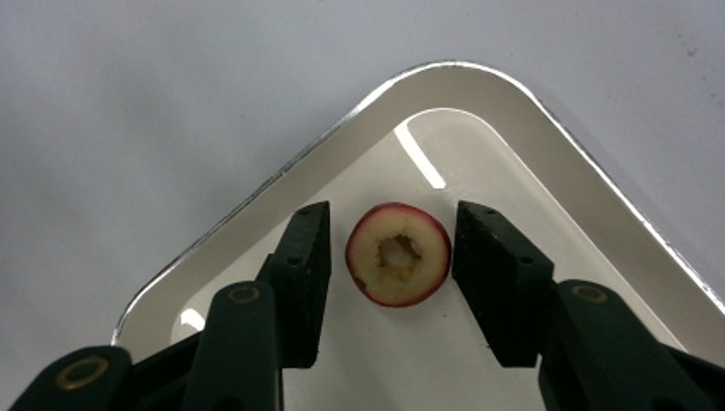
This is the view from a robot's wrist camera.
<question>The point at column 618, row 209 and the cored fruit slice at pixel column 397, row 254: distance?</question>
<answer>5.9 cm</answer>
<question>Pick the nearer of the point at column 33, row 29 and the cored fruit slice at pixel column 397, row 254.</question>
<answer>the cored fruit slice at pixel column 397, row 254</answer>
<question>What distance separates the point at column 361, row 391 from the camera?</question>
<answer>11.6 cm</answer>
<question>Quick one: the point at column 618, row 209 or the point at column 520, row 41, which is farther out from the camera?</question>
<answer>the point at column 520, row 41</answer>
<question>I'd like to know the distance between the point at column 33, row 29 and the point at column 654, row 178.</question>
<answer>21.8 cm</answer>
